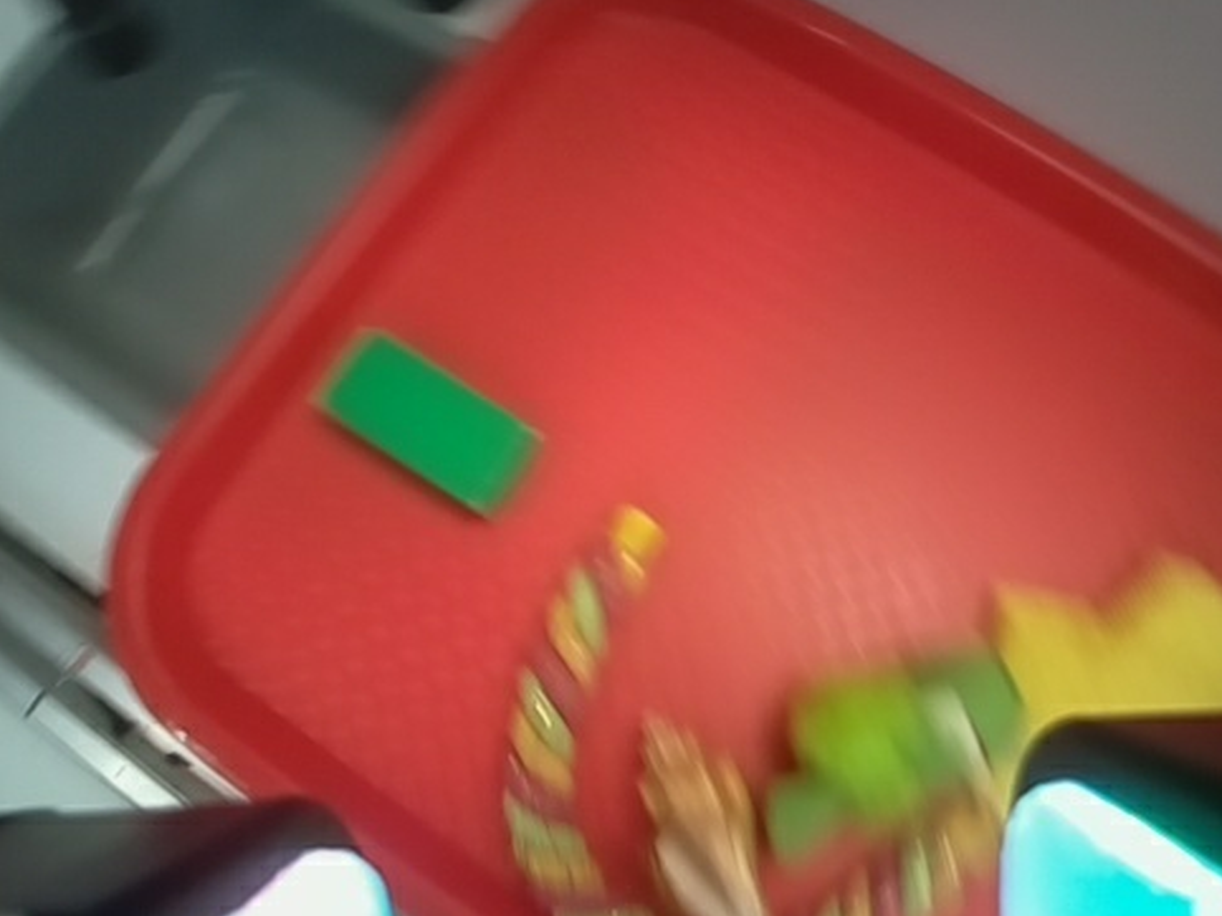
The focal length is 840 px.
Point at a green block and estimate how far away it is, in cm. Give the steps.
Pixel: (401, 401)
Edge pixels: (341, 365), (517, 479)
Size in pixels = √((517 - 341)² + (479 - 365)²) = 210 px
Actual size ≈ 6.4 cm
Depth = focal length × actual size / size in pixels = 840 × 6.4 / 210 = 25.6 cm
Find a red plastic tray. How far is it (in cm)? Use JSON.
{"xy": [805, 304], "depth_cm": 26.6}
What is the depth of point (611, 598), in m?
0.237
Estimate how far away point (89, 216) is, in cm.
26.5
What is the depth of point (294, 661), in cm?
23.9
